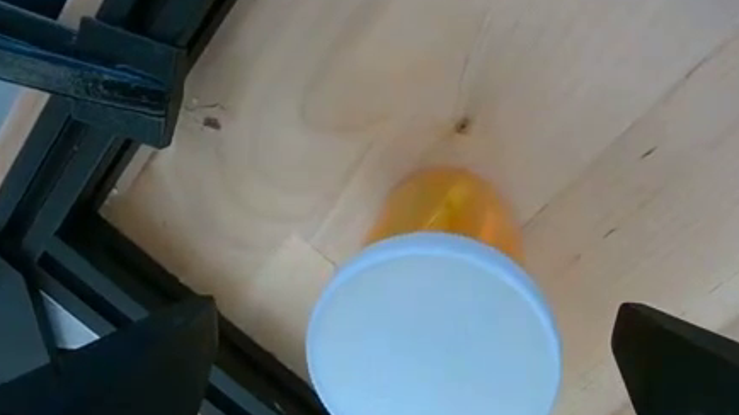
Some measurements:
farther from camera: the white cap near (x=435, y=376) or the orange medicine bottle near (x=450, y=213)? Between the white cap near (x=435, y=376) and the orange medicine bottle near (x=450, y=213), the object deeper in the scene is the orange medicine bottle.
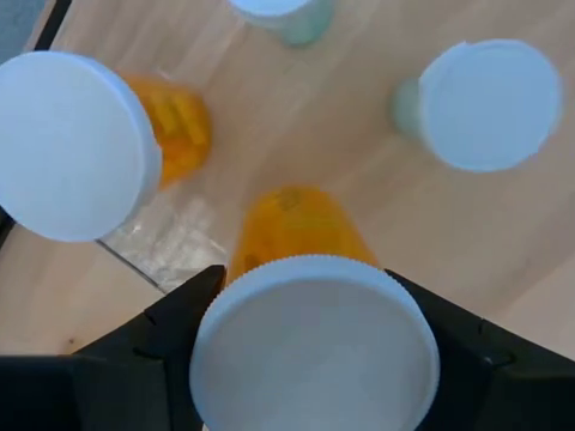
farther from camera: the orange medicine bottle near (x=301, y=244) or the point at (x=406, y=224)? Between the orange medicine bottle near (x=301, y=244) and the point at (x=406, y=224), the object deeper in the scene is the point at (x=406, y=224).
